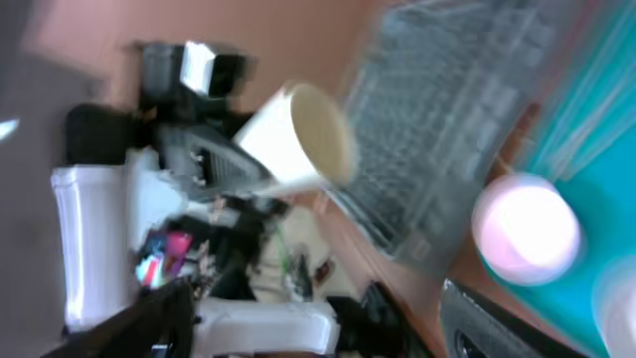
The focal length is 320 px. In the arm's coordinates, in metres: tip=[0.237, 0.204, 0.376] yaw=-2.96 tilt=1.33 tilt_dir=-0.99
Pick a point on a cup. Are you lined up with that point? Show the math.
Cup: pixel (297, 139)
Where the gripper would land if lowered vertically: right of the image
Gap right in the image ≈ -0.053 m
Gap up in the image ≈ 0.121 m
Image right, in the arm's axes = (cos(yaw), sin(yaw)) = (cos(-2.96), sin(-2.96)) = (-0.984, -0.181)
Image up, in the arm's axes = (-sin(yaw), cos(yaw)) = (0.181, -0.984)
Move = gap right × image right + gap up × image up = -0.053 × (-0.984, -0.181) + 0.121 × (0.181, -0.984) = (0.074, -0.109) m
New position = tip + move = (0.237, 0.204) + (0.074, -0.109) = (0.311, 0.095) m
Distance to move = √(0.074² + (-0.109)²) = 0.132 m
Lined up (within 0.02 m)? 0.132 ≥ 0.02, so no
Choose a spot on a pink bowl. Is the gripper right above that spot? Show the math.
Pink bowl: pixel (526, 224)
Where the gripper would land if lowered vertically: right of the image
Gap right in the image ≈ -0.082 m
Gap up in the image ≈ 0.184 m
Image right, in the arm's axes = (cos(yaw), sin(yaw)) = (cos(-2.96), sin(-2.96)) = (-0.984, -0.181)
Image up, in the arm's axes = (-sin(yaw), cos(yaw)) = (0.181, -0.984)
Move = gap right × image right + gap up × image up = -0.082 × (-0.984, -0.181) + 0.184 × (0.181, -0.984) = (0.114, -0.166) m
New position = tip + move = (0.237, 0.204) + (0.114, -0.166) = (0.351, 0.038) m
Distance to move = √(0.114² + (-0.166)²) = 0.201 m
Lined up (within 0.02 m)? 0.201 ≥ 0.02, so no
